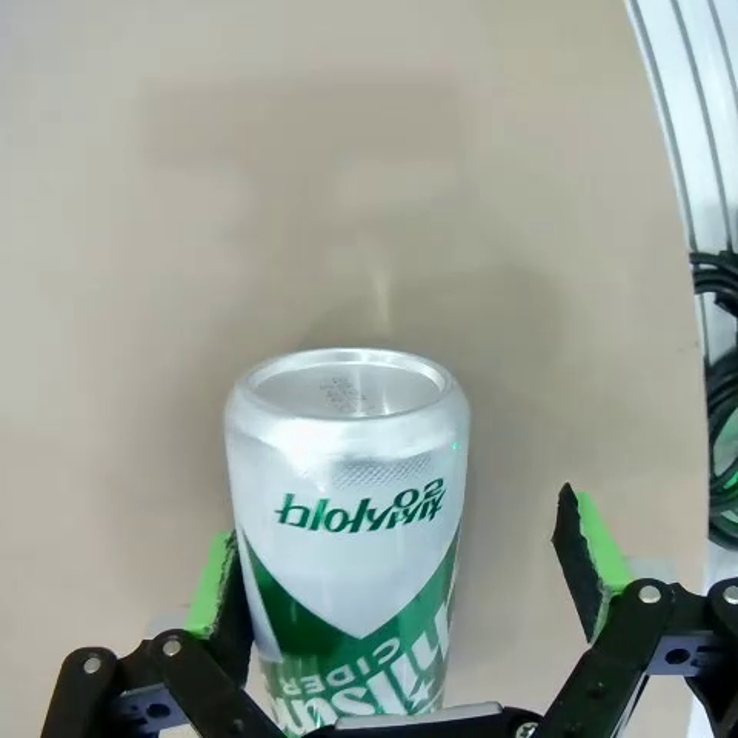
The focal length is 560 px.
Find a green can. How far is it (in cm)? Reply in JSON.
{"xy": [342, 532], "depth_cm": 9.6}
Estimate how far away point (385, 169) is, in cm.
12.5
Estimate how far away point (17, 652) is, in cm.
15.6
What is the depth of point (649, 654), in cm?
7.8
